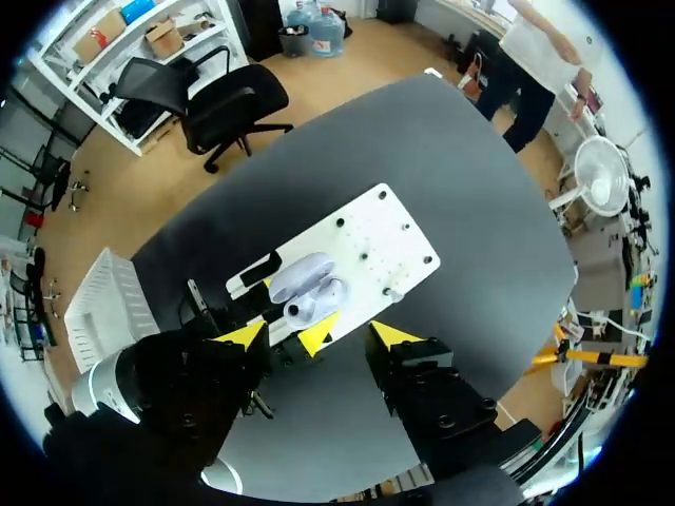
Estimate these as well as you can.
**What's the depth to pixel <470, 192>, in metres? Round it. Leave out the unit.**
0.34

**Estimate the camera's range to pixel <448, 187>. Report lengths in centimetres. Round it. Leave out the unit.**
34

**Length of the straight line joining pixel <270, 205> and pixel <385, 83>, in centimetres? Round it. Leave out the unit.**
158

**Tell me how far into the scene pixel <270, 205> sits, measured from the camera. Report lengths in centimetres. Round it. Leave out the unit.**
35

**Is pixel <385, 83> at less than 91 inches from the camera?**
Yes

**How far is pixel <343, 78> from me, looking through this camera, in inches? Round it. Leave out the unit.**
52

